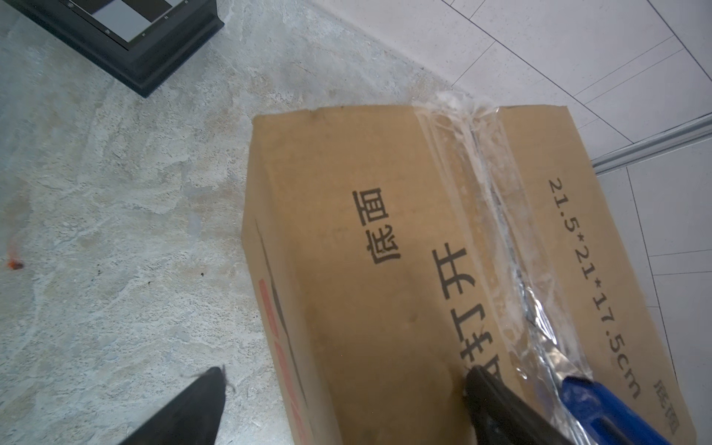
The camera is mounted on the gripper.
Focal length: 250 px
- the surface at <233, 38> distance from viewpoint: 28.3 cm
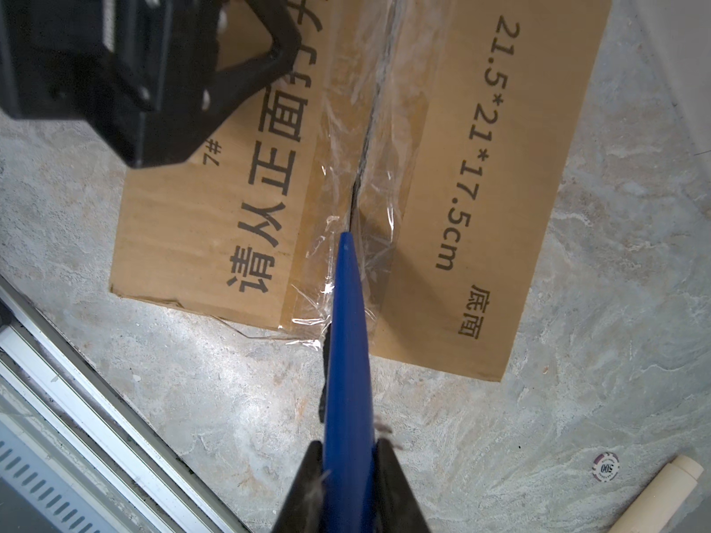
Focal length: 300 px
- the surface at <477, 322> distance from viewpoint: 16.2 cm
